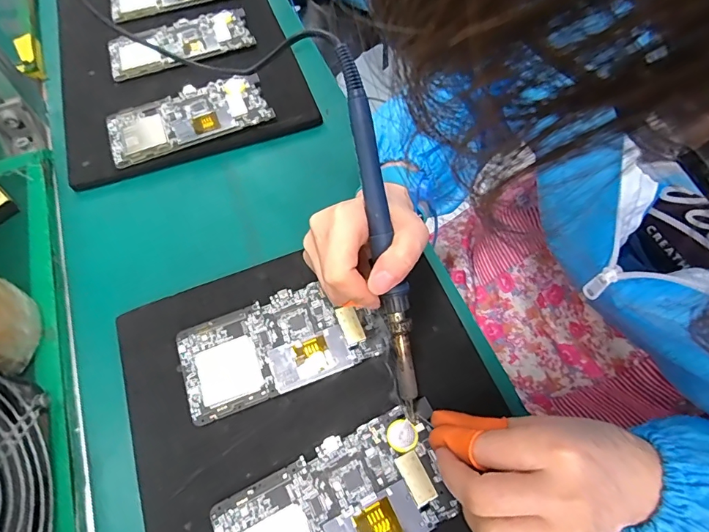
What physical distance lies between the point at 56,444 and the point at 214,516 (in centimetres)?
11.8

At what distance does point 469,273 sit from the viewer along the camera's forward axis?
1.627 ft

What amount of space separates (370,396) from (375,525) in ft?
0.247

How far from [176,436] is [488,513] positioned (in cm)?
20.3

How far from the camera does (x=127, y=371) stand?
0.315 meters

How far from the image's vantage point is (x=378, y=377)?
0.290 meters

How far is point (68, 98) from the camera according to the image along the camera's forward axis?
1.454ft

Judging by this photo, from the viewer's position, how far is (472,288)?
0.489m

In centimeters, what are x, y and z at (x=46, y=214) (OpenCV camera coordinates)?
(-27.0, -4.5, 37.5)

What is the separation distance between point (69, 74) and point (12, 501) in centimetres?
42.3

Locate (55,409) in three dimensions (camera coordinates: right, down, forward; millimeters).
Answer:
(-206, 99, 295)

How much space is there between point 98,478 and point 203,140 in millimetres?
290

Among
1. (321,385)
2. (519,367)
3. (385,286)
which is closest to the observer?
(385,286)

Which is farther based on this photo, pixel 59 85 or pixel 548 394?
pixel 59 85

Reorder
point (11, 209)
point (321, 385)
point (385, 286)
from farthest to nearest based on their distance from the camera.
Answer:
point (11, 209)
point (321, 385)
point (385, 286)

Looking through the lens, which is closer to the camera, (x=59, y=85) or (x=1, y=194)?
(x=1, y=194)

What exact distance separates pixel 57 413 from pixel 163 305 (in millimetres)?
98

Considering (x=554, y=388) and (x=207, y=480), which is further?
(x=554, y=388)

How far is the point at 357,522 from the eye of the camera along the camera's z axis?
26.0 centimetres

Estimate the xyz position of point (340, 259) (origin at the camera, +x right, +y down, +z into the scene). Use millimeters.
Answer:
(-8, -4, 252)

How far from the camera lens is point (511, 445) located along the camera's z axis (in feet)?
0.740

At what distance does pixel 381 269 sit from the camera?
0.849 feet

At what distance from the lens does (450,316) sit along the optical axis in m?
0.332
